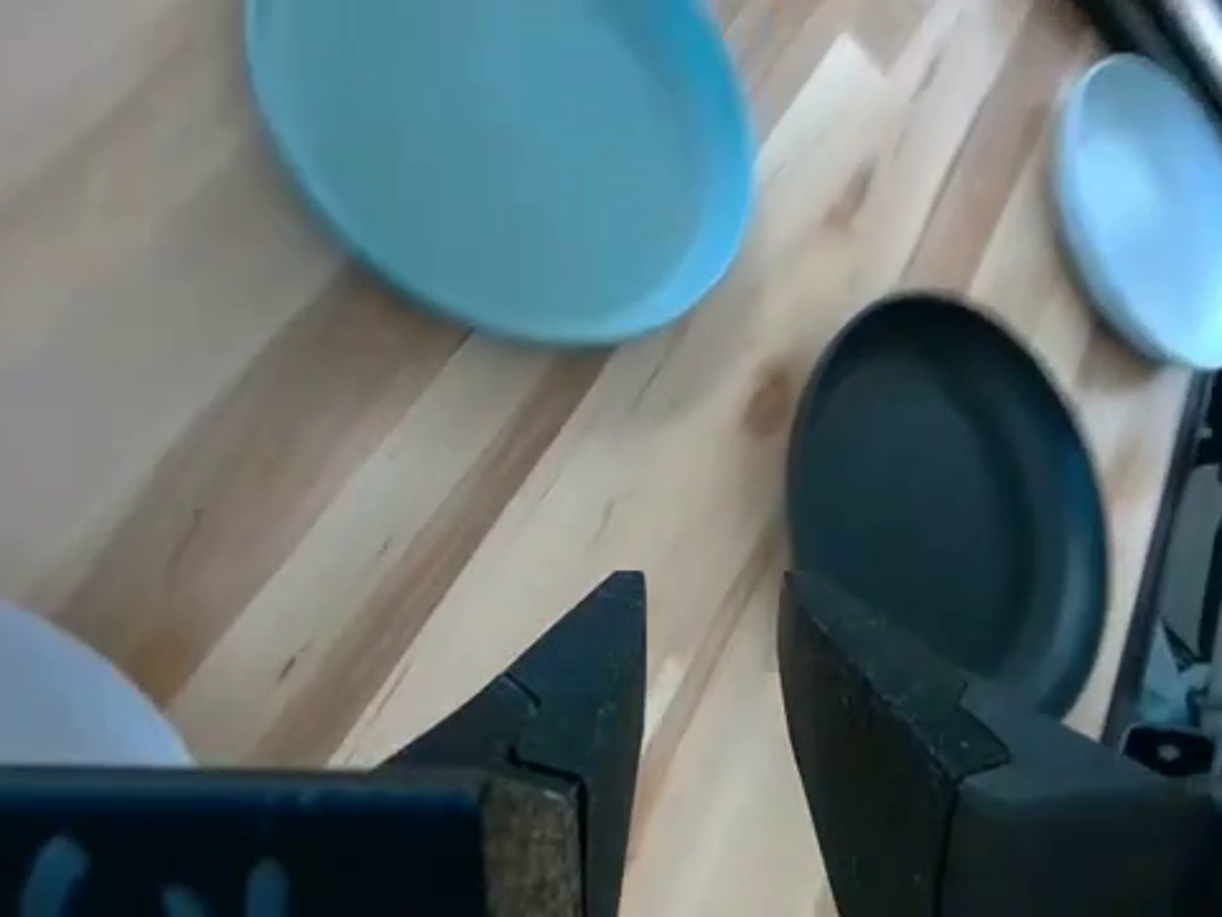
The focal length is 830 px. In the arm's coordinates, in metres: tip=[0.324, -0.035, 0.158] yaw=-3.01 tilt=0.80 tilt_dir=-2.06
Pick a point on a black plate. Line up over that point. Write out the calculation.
Black plate: at (943, 492)
Where the gripper would land: (402, 658)
Gap right in the picture ≈ 0.236 m
Gap up in the picture ≈ 0.080 m
Picture right, in the arm's axes = (cos(yaw), sin(yaw)) = (cos(-3.01), sin(-3.01)) = (-0.991, -0.131)
Picture up, in the arm's axes = (-sin(yaw), cos(yaw)) = (0.131, -0.991)
Move = gap right × picture right + gap up × picture up = 0.236 × (-0.991, -0.131) + 0.080 × (0.131, -0.991) = (-0.223, -0.110) m
New position = tip + move = (0.324, -0.035) + (-0.223, -0.110) = (0.101, -0.145) m
Length of the move = √((-0.223)² + (-0.110)²) = 0.249 m
Lined up to begin with (within 0.02 m)? 0.249 ≥ 0.02, so no
